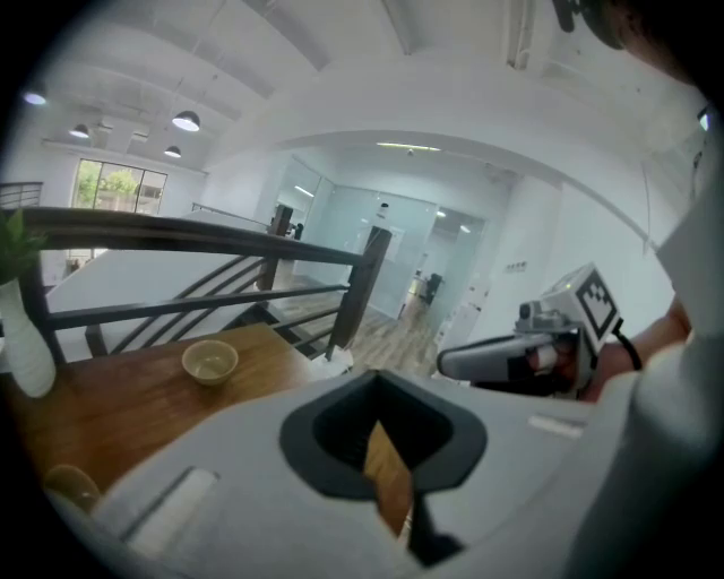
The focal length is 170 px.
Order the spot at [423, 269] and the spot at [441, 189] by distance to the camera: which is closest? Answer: The spot at [441, 189] is nearer.
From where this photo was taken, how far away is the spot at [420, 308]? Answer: Roughly 4.29 m.
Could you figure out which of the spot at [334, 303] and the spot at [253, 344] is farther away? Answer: The spot at [334, 303] is the more distant one.
